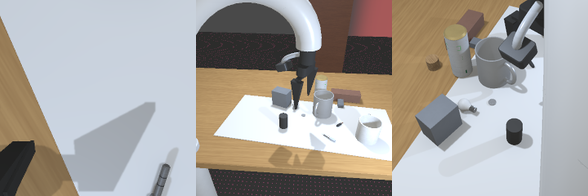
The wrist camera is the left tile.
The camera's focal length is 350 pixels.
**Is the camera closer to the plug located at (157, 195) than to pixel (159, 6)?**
no

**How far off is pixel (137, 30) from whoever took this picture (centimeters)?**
About 24.0 cm.

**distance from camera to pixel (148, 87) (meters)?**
Estimated at 0.254 m.

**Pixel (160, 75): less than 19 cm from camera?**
no

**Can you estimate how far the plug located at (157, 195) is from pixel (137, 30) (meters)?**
About 0.129 m.

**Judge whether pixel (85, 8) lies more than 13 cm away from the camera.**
yes

